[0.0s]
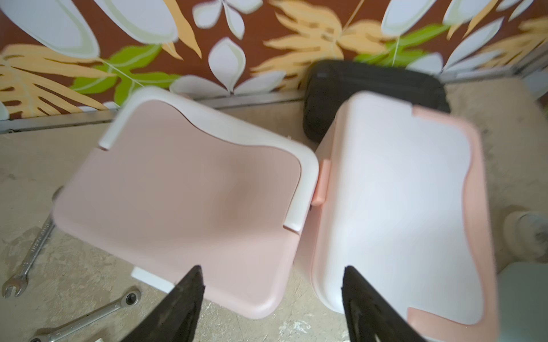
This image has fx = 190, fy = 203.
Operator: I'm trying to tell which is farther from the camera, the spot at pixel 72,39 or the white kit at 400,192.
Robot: The spot at pixel 72,39.
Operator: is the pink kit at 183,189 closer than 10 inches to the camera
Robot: Yes.
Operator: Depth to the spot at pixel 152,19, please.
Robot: About 10.2 inches.
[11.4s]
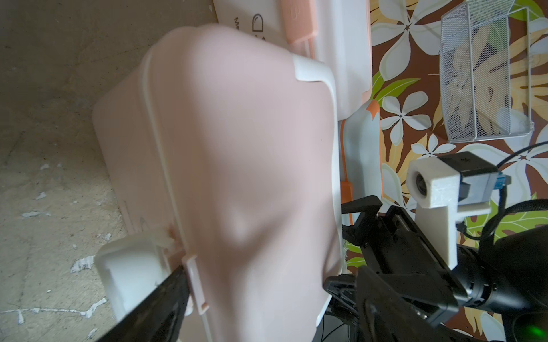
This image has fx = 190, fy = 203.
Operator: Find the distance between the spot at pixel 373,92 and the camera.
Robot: About 24.6 inches.
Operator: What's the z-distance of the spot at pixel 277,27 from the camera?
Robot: About 8.2 inches.
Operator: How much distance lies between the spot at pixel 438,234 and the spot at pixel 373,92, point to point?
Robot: About 22.5 inches.
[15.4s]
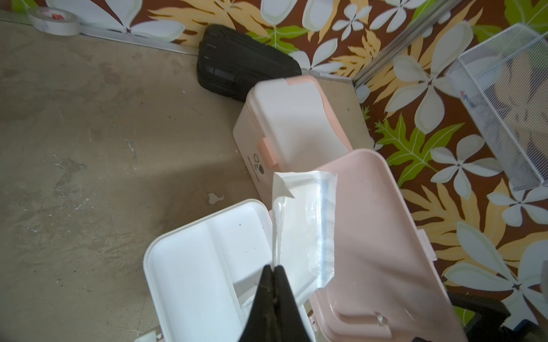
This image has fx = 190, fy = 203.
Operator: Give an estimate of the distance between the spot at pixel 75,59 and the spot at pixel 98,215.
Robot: About 10.8 inches.
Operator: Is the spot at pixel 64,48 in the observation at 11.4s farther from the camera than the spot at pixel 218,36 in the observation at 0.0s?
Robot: No.
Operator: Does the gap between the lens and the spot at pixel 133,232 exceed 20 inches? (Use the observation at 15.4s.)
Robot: No.
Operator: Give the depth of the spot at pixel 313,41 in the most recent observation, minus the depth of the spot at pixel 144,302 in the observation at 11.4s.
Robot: 19.1 inches.
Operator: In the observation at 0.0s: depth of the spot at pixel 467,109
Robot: About 16.6 inches.
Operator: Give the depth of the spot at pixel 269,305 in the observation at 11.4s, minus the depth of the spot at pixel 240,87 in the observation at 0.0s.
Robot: -11.5 inches.
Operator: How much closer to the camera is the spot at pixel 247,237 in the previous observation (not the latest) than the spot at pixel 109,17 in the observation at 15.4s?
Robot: 11.7 inches.
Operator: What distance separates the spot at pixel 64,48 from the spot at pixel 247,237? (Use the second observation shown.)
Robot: About 7.8 inches.
